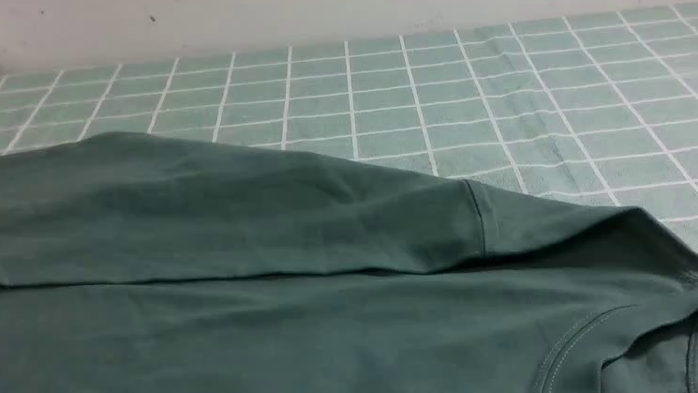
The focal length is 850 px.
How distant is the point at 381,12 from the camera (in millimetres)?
764

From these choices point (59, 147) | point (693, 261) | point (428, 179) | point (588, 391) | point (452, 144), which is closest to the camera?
point (588, 391)

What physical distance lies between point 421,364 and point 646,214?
139 mm

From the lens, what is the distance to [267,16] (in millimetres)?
764

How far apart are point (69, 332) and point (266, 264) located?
99 millimetres

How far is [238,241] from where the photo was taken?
0.47 meters

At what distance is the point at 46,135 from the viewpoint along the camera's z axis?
649mm

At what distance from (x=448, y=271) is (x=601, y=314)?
0.285 feet

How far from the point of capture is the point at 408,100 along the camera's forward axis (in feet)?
2.09

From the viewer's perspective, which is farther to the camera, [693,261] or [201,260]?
[201,260]

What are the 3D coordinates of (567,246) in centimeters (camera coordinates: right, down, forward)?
(10.8, 2.4, 41.4)

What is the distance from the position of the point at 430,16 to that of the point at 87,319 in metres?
0.45

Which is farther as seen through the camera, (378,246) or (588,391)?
(378,246)

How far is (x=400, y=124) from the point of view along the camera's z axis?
59.9 cm

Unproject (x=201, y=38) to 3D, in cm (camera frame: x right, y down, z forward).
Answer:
(-12.6, -13.5, 77.4)

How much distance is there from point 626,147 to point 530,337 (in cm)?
21.0

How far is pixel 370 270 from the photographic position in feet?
1.44

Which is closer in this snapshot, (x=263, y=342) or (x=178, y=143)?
(x=263, y=342)

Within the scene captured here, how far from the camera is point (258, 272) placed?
1.466 feet

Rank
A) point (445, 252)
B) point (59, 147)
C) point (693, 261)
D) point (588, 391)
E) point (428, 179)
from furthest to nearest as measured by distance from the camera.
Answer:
point (59, 147) > point (428, 179) > point (445, 252) > point (693, 261) > point (588, 391)

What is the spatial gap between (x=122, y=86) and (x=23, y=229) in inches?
9.50

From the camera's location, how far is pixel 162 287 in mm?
445

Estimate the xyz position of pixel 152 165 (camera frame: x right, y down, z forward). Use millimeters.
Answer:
(-121, -18, 550)
